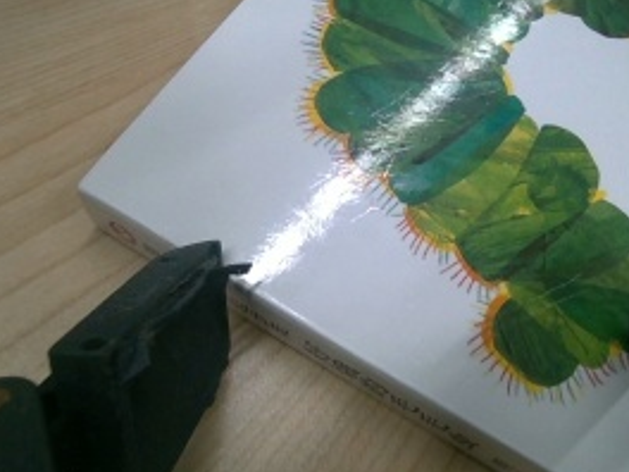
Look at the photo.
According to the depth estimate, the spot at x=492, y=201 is 3.8 inches from the camera.
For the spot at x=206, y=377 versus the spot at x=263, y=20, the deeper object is the spot at x=263, y=20.
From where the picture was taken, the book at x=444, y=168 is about 3.9 inches away.
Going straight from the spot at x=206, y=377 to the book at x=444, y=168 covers 2.3 inches.
